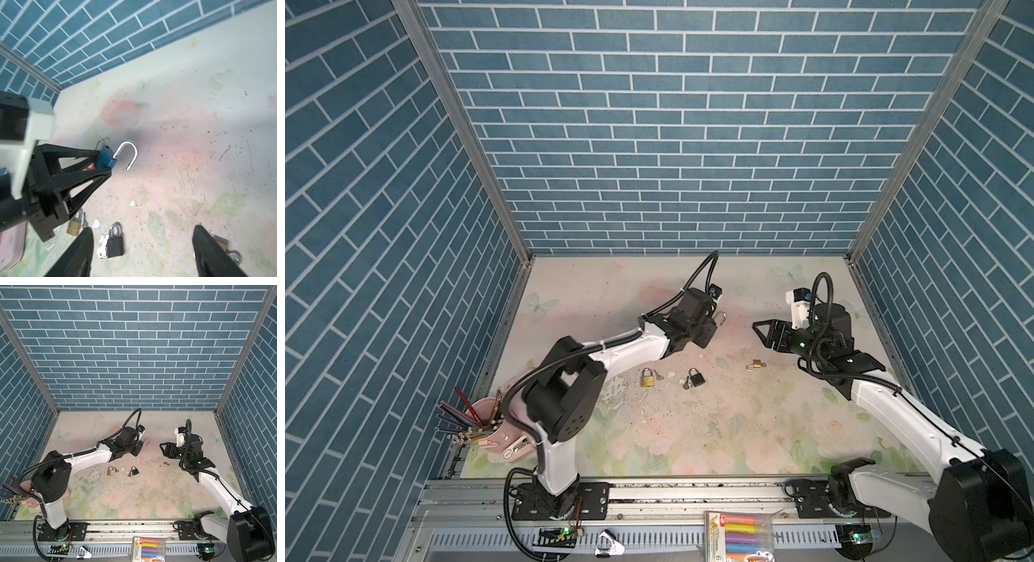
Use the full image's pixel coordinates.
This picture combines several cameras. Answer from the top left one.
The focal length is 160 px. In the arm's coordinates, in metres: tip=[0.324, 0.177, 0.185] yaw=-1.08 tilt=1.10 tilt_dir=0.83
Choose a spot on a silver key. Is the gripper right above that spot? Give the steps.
Silver key: at (102, 250)
Spot straight below the gripper: (207, 238)
Offset right in the picture ≈ -0.201 m
Offset up in the picture ≈ -0.015 m
Picture right, in the arm's axes = (cos(yaw), sin(yaw)) = (cos(-1.08), sin(-1.08)) = (0.471, -0.882)
Picture up, in the arm's axes = (-sin(yaw), cos(yaw)) = (0.882, 0.471)
Move = offset right × picture right + offset up × picture up = -0.201 × (0.471, -0.882) + (-0.015) × (0.882, 0.471) = (-0.108, 0.170) m
Goal = tip + move = (0.324, 0.177) + (-0.108, 0.170) = (0.216, 0.347) m
Length of the move = √((-0.108)² + 0.170²) = 0.201 m
Lined up (within 0.02 m)? 0.201 ≥ 0.02, so no
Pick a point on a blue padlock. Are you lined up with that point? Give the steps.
Blue padlock: at (106, 157)
Spot straight below the gripper: (207, 238)
Offset right in the picture ≈ -0.097 m
Offset up in the picture ≈ 0.098 m
Picture right, in the arm's axes = (cos(yaw), sin(yaw)) = (cos(-1.08), sin(-1.08)) = (0.471, -0.882)
Picture up, in the arm's axes = (-sin(yaw), cos(yaw)) = (0.882, 0.471)
Move = offset right × picture right + offset up × picture up = -0.097 × (0.471, -0.882) + 0.098 × (0.882, 0.471) = (0.041, 0.132) m
Goal = tip + move = (0.324, 0.177) + (0.041, 0.132) = (0.365, 0.309) m
Length of the move = √(0.041² + 0.132²) = 0.138 m
Lined up (within 0.02 m)? 0.138 ≥ 0.02, so no
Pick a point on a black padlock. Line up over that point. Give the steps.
Black padlock: at (115, 242)
Spot straight below the gripper: (207, 238)
Offset right in the picture ≈ -0.159 m
Offset up in the picture ≈ -0.002 m
Picture right, in the arm's axes = (cos(yaw), sin(yaw)) = (cos(-1.08), sin(-1.08)) = (0.471, -0.882)
Picture up, in the arm's axes = (-sin(yaw), cos(yaw)) = (0.882, 0.471)
Move = offset right × picture right + offset up × picture up = -0.159 × (0.471, -0.882) + (-0.002) × (0.882, 0.471) = (-0.077, 0.139) m
Goal = tip + move = (0.324, 0.177) + (-0.077, 0.139) = (0.247, 0.316) m
Length of the move = √((-0.077)² + 0.139²) = 0.159 m
Already lined up (within 0.02 m)? 0.159 ≥ 0.02, so no
